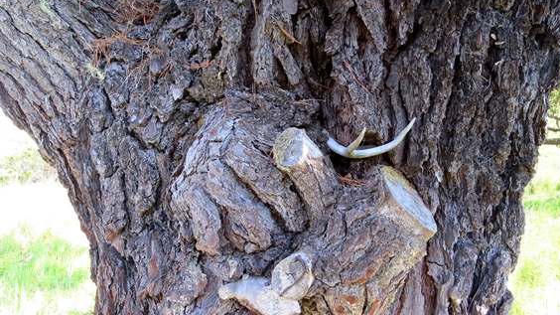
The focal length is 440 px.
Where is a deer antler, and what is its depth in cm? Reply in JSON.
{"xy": [366, 151], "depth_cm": 102.2}
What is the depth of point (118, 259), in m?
1.11
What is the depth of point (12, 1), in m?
1.13
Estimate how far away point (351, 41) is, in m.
1.06
